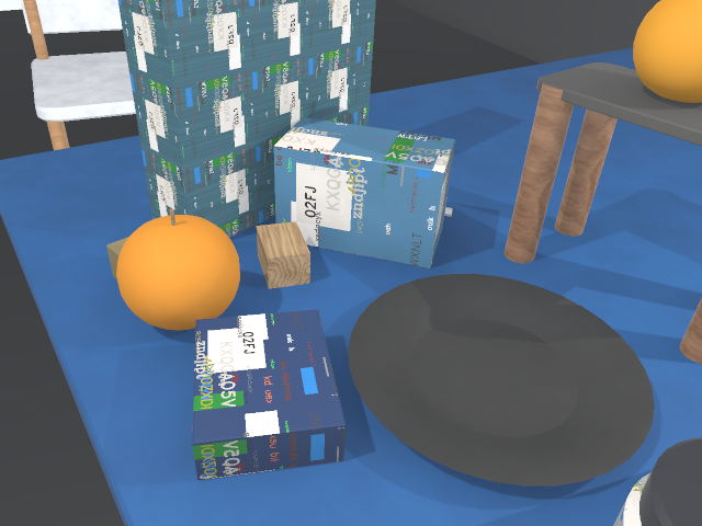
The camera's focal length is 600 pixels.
Input: Distance of the point at (534, 450) relative to the plate at (501, 379)? [centimeters]
Output: 5.7cm.
Input: How far back from the lens is the block at (283, 254)? [centimeters]
Output: 41.5cm.
Input: Is the gap between the camera and the point at (578, 329) smaller than 79cm? Answer yes or no.
Output: Yes.
Input: Which object lies further away from the lens, the point at (544, 293) or the box at (264, 395)?
Output: The point at (544, 293).
Input: what is distance of the point at (534, 450) to the camera
[centimeters]
Output: 30.4cm.
Input: Depth-wise, the point at (213, 433) or the plate at (501, 379): which comes first?
Output: The point at (213, 433).
